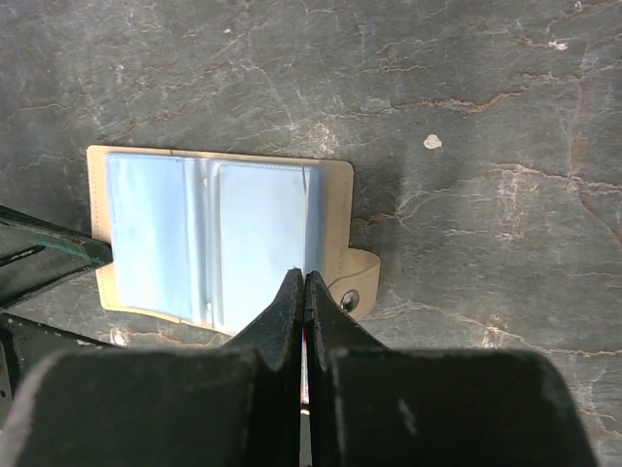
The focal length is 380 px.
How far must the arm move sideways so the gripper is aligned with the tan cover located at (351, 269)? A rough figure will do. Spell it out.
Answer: Right by two centimetres
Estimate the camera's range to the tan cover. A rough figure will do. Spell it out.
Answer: Nineteen centimetres
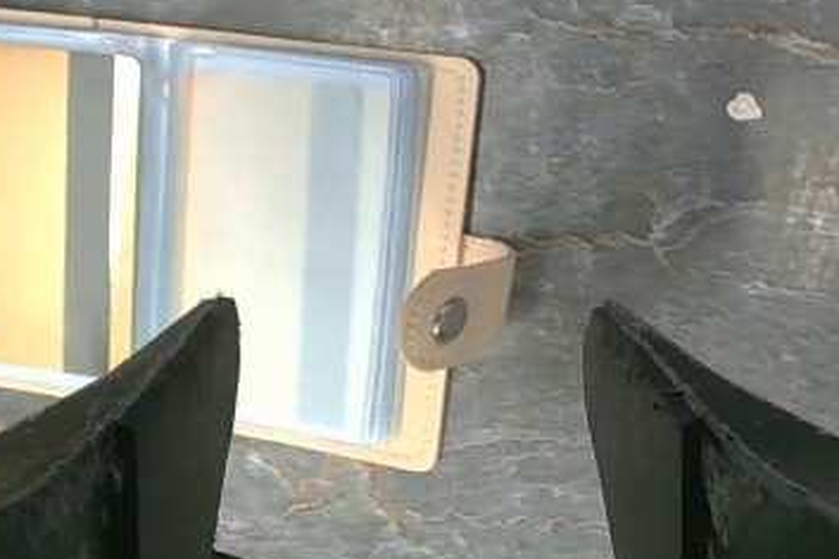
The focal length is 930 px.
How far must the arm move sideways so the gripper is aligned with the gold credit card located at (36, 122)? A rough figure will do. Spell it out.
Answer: Left by ten centimetres
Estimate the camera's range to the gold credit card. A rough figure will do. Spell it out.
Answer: Twenty-four centimetres
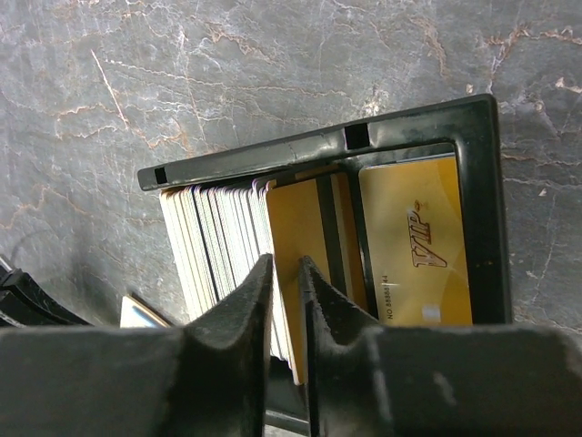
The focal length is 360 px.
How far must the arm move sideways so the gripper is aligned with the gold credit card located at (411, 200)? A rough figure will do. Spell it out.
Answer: Right by six centimetres
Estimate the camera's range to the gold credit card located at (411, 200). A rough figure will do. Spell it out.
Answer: Seventeen centimetres
